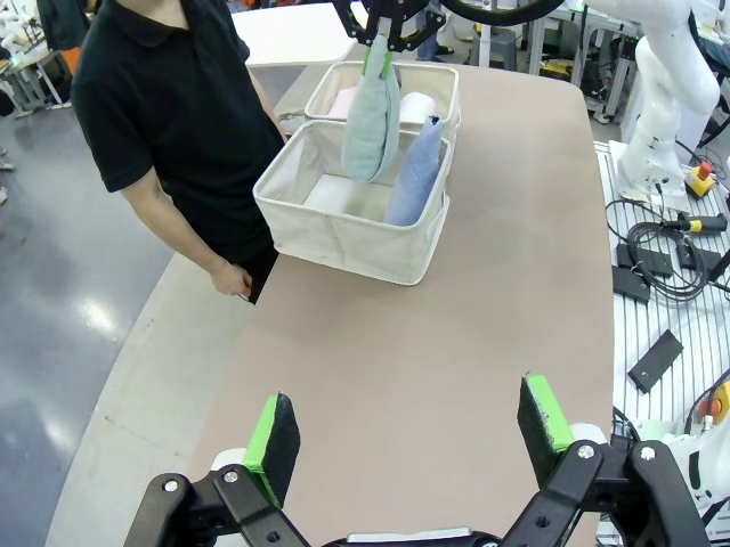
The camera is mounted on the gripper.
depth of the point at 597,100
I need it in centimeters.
Approx. 214.3 centimeters

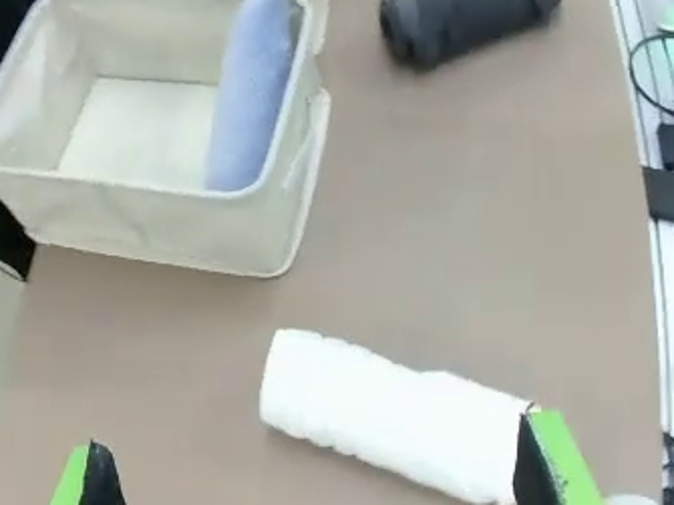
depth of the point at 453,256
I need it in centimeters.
Approx. 65.8 centimeters

